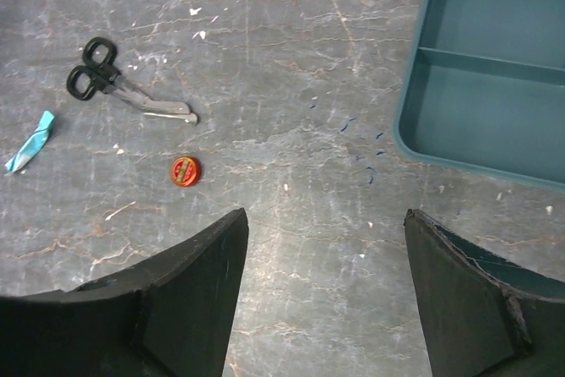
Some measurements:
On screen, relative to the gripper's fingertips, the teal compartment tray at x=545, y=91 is higher.
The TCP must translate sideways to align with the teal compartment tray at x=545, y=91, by 15.5 centimeters to the right.
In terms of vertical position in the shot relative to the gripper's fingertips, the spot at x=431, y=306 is further down.
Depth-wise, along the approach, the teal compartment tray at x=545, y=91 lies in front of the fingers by 12.7 centimeters.
